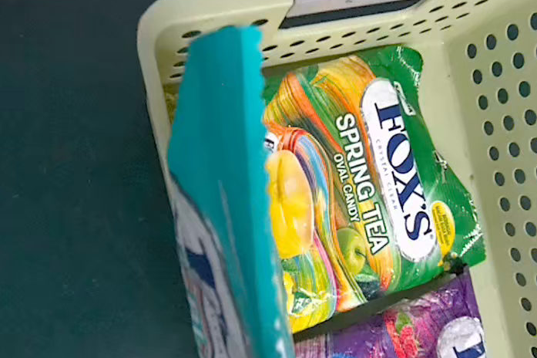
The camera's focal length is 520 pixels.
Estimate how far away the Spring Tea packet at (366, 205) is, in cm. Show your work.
Actual size ≈ 12.1 cm
Endpoints: (329, 61), (389, 292)
Apparent size = √((389 - 329)² + (292 - 61)²) = 239 px
Depth = focal length · actual size / apparent size = 520 · 12.1 / 239 = 26.3 cm
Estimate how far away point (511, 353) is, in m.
0.331
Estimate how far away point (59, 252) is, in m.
0.248
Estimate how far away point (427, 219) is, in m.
0.288
